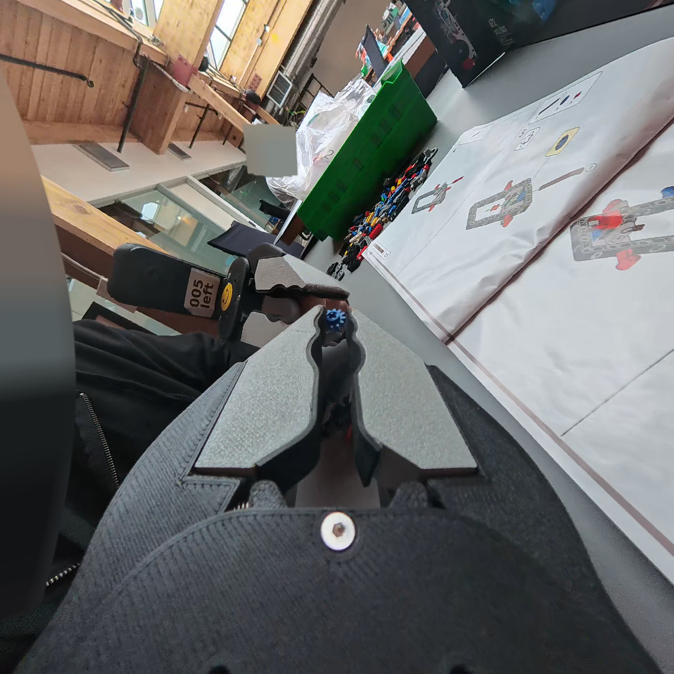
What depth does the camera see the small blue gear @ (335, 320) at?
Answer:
13.5 centimetres.
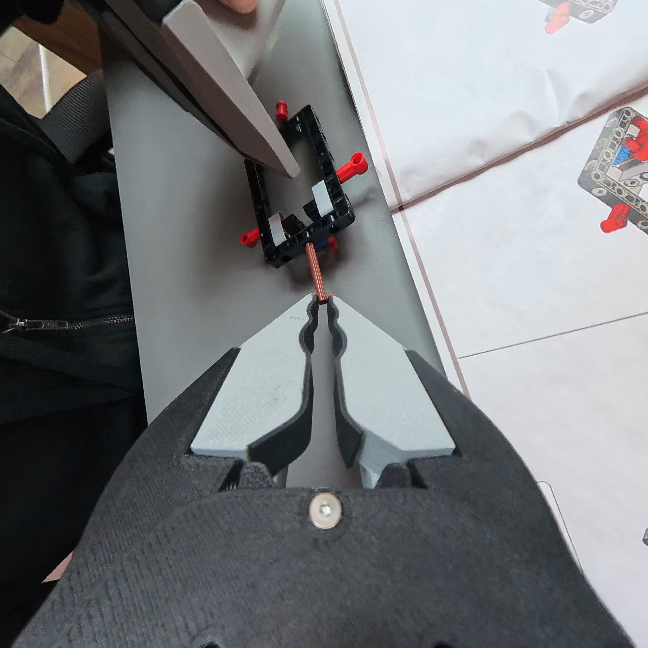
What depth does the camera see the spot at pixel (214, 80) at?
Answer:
10.0 centimetres.
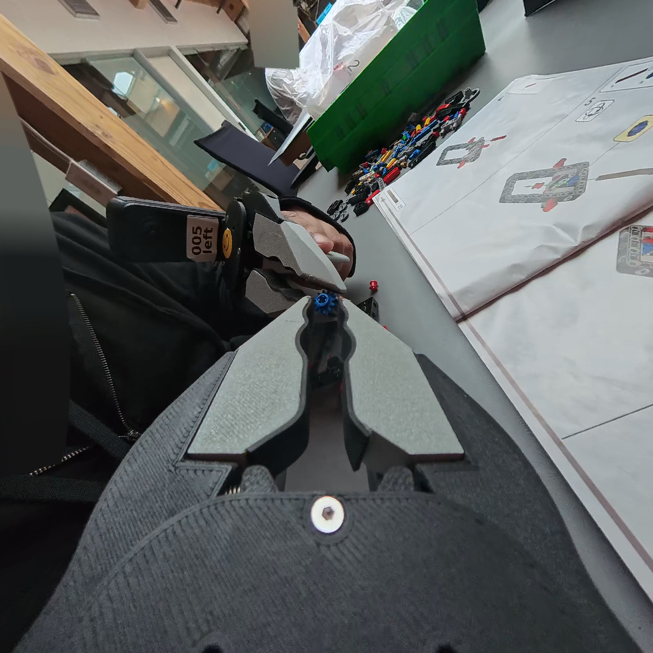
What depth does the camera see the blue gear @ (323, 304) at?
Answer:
14.4 centimetres.
